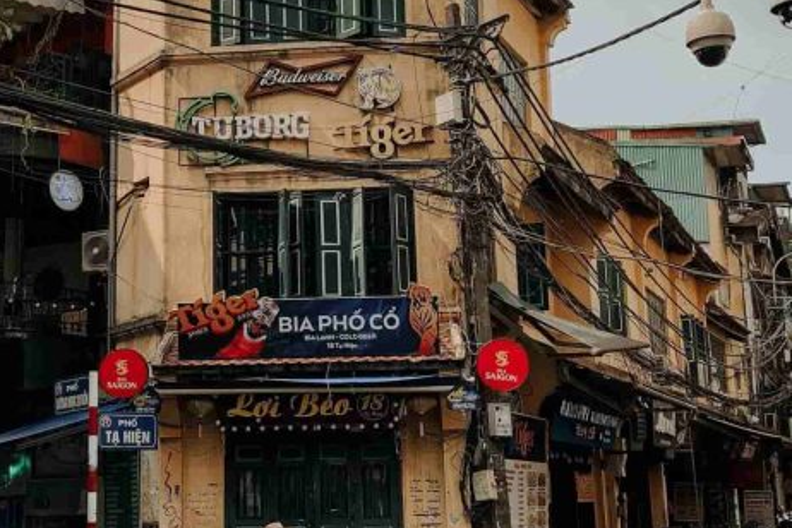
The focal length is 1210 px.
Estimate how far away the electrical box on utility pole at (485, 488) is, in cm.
1429.7
